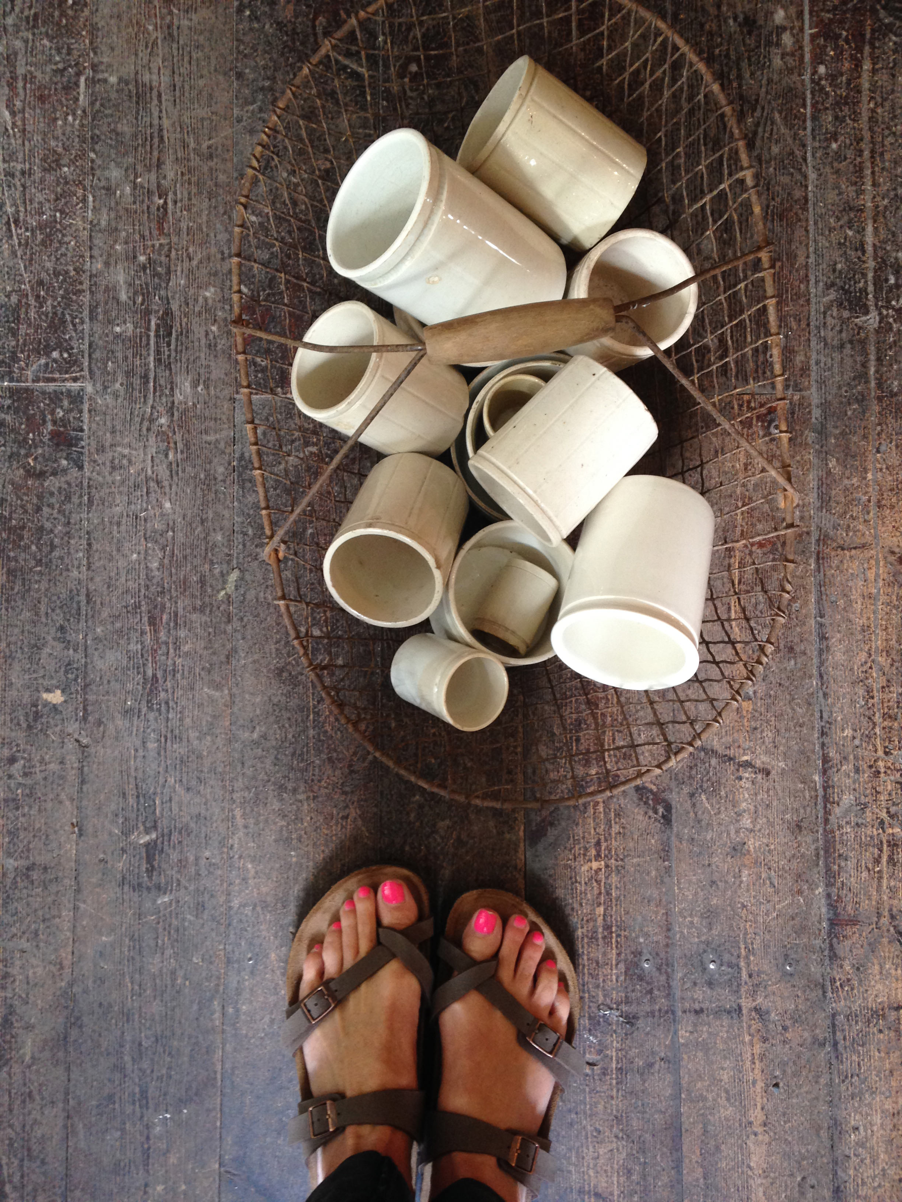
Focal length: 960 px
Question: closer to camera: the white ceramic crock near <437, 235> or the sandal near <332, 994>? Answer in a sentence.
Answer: Depth-wise, of the white ceramic crock near <437, 235> and the sandal near <332, 994>, the nearer is the white ceramic crock.

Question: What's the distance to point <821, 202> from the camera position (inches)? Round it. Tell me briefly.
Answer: Point <821, 202> sits 26 inches from the camera.

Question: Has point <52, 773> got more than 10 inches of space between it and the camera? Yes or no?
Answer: Yes

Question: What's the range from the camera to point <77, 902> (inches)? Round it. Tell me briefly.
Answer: The photo places point <77, 902> at a depth of 26 inches.

